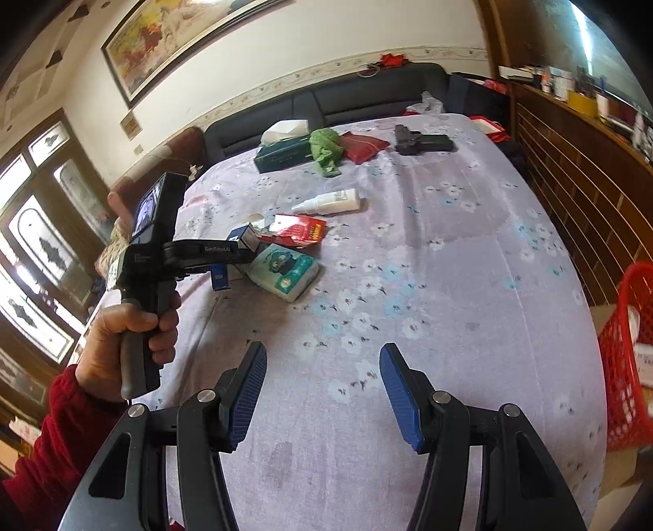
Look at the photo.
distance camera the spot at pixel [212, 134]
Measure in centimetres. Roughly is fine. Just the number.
158
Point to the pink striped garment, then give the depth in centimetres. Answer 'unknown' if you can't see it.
unknown
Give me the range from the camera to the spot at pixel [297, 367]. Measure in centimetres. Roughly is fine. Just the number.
22
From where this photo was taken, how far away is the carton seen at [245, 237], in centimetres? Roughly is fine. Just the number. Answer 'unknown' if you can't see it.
32
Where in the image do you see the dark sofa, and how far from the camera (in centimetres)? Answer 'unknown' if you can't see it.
[367, 94], 114cm
